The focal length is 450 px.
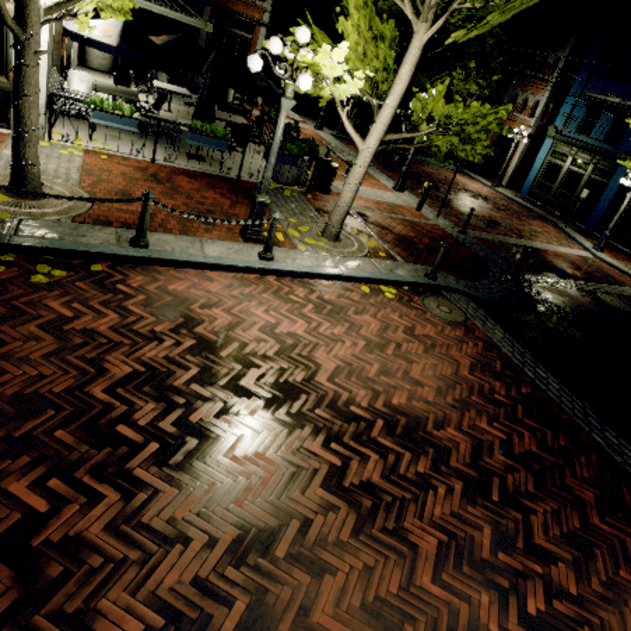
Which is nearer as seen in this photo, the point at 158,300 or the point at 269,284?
the point at 158,300

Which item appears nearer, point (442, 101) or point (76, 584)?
point (76, 584)

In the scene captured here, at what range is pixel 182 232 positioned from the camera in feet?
26.0

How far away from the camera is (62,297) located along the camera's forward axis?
579 centimetres

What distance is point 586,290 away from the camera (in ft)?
41.9

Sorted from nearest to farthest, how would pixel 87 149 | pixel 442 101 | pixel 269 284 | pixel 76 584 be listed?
pixel 76 584
pixel 269 284
pixel 442 101
pixel 87 149

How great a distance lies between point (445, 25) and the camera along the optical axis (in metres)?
7.61

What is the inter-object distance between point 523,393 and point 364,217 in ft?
21.8

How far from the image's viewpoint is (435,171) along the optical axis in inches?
943

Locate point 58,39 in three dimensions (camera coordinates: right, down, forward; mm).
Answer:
(-6240, -6766, 11039)

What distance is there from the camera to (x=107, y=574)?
3.43m

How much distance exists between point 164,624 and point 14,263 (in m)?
4.83

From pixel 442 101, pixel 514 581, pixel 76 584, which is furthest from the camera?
pixel 442 101

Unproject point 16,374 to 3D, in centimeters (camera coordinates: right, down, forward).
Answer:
(-281, 52, 464)

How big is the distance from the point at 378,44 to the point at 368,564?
832 cm

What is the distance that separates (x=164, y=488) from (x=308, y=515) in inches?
49.1

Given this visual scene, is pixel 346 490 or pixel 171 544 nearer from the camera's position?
pixel 171 544

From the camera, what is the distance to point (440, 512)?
180 inches

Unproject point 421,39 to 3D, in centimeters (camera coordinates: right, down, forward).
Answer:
(180, -469, 705)

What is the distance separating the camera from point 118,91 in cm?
1204

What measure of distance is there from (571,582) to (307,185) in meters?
11.0

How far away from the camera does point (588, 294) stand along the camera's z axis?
12.5 metres

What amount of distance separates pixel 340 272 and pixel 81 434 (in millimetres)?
5137
